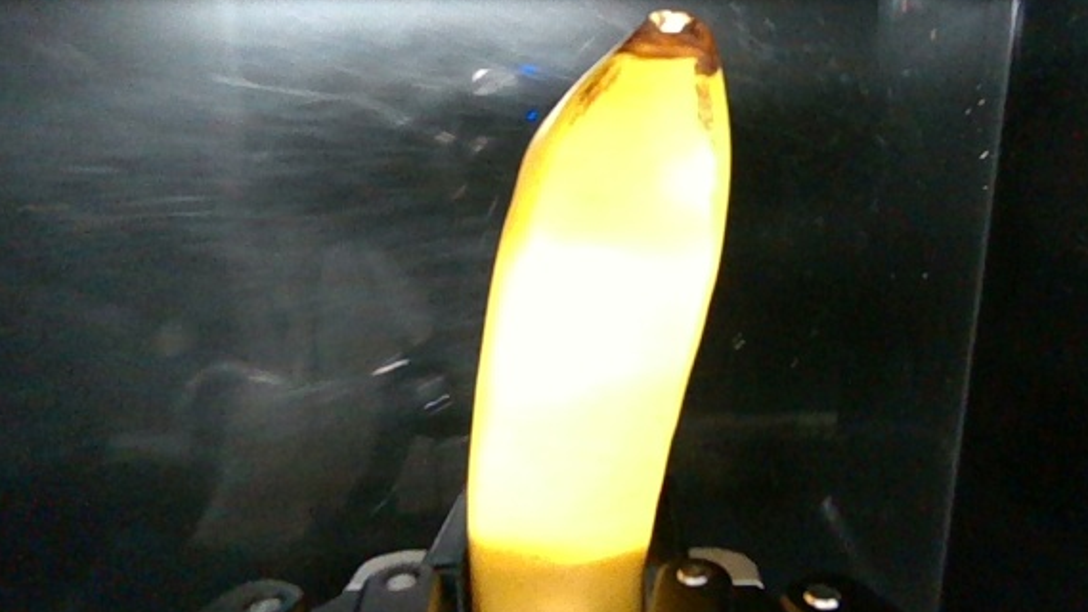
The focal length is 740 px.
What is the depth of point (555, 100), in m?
0.177
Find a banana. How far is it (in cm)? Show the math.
Location: (607, 259)
Endpoints: (484, 329), (690, 374)
Apparent size = √((690 - 484)² + (374 - 329)²) = 211 px
Real size ≈ 3.1 cm
Depth = focal length × real size / apparent size = 740 × 3.1 / 211 = 10.9 cm
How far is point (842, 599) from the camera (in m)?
0.107
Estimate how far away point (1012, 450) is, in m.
0.193
